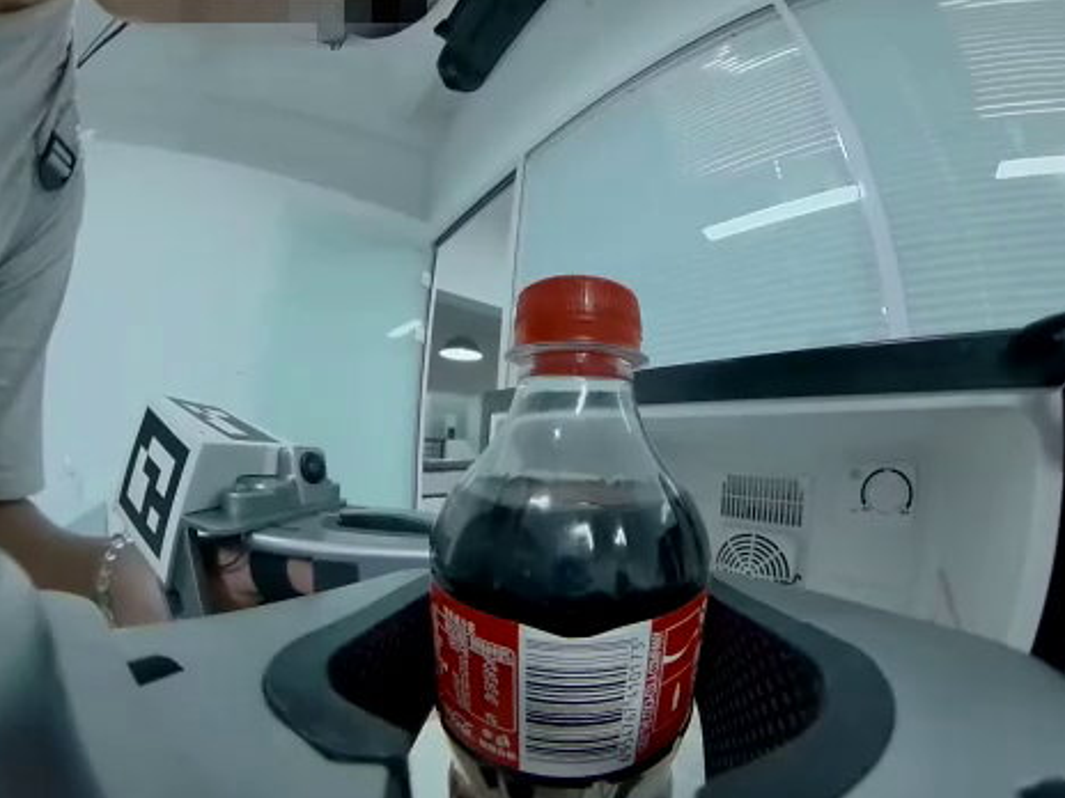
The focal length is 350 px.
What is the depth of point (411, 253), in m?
1.808
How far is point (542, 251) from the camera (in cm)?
114.0
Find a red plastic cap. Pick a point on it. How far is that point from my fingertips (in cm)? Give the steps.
Where the fingertips would meet: pixel (547, 563), depth ~ 10.7 cm
Red plastic cap: pixel (558, 310), depth ~ 8.2 cm
Forward = object depth - fingertip depth = 8.2 - 10.7 = -2.5 cm
Right of the fingertips ~ 0.4 cm
Down from the fingertips ~ -7.5 cm
Straight-line distance = sqrt(forward**2 + right**2 + down**2) = sqrt((-2.5)**2 + 0.4**2 + (-7.5)**2) = 7.9 cm
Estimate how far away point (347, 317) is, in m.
1.590
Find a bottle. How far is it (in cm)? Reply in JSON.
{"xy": [570, 556], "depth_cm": 6.6}
